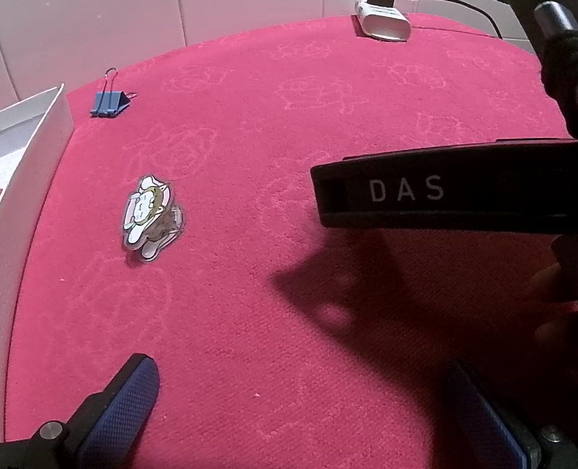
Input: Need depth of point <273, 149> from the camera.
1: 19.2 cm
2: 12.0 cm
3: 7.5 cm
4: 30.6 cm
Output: 1
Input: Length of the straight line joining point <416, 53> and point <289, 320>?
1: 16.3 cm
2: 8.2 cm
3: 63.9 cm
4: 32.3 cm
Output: 4
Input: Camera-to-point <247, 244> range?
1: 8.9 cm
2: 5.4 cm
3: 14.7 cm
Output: 3
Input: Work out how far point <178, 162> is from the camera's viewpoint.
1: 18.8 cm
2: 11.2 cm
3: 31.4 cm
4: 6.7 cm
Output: 1
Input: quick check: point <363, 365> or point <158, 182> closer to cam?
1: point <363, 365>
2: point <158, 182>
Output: 1
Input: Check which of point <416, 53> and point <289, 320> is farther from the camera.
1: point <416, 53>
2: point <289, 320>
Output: 1
